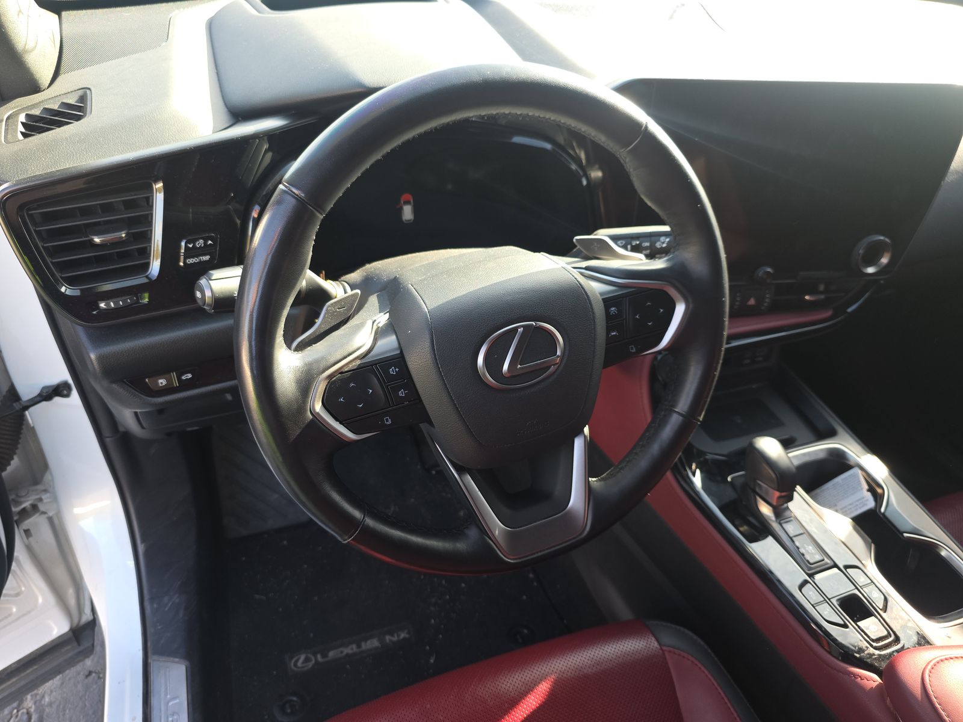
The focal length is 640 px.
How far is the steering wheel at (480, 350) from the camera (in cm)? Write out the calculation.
Edges: (480, 65), (480, 574)
True size ≈ 38.9 cm
Size in the image = 574 - 65 = 509 px
Depth = focal length · true size / size in the image = 640 · 38.9 / 509 = 48.9 cm
